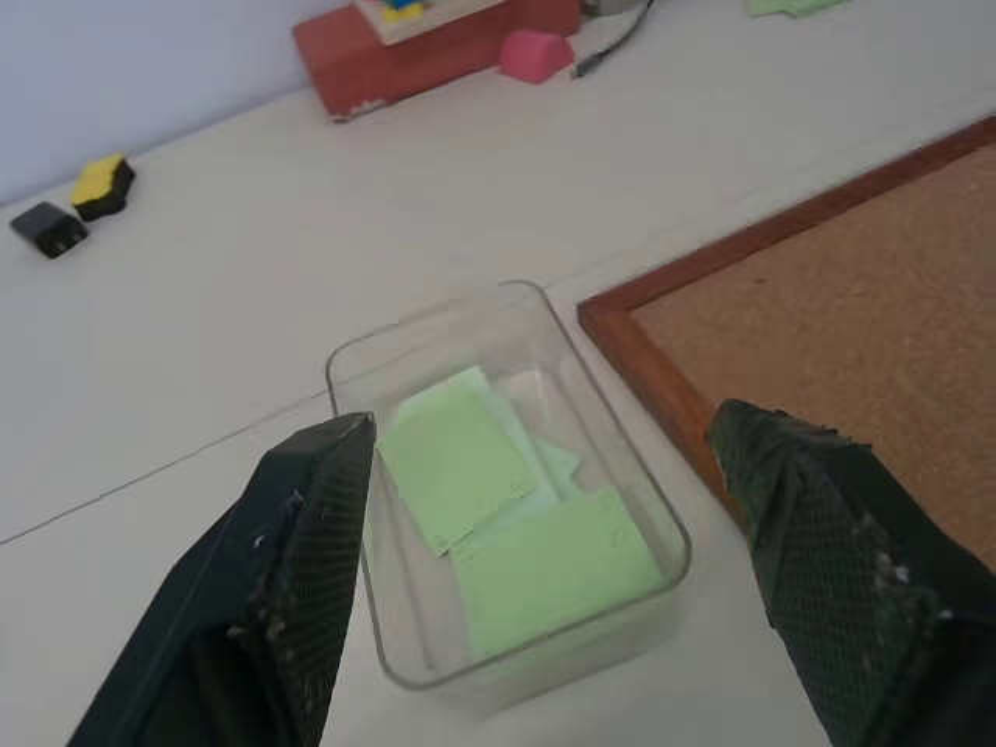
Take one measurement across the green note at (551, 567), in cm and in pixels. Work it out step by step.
True size ≈ 7.0 cm
Edges: (465, 602), (638, 532)
Apparent size = √((638 − 465)² + (602 − 532)²) = 187 px
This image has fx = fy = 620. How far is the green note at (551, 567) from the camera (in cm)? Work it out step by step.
Distance = focal length × true size / apparent size = 620 × 7.0 / 187 = 23.2 cm
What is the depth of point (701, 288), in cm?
31.1
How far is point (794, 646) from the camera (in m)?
0.083
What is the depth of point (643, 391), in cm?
28.1
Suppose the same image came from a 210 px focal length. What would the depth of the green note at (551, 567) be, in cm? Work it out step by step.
Distance = focal length × true size / apparent size = 210 × 7.0 / 187 = 7.9 cm
